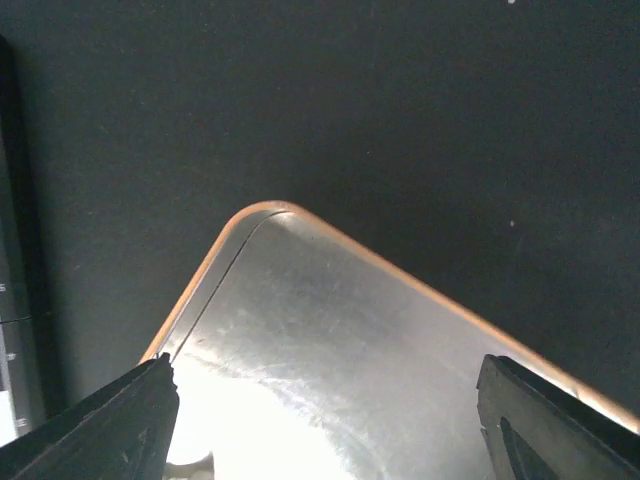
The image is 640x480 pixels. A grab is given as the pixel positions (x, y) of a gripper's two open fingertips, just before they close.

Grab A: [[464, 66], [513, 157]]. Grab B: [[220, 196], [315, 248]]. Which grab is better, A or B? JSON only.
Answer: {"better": "B", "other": "misses"}

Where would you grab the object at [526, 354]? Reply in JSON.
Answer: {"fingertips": [[294, 181], [294, 247]]}

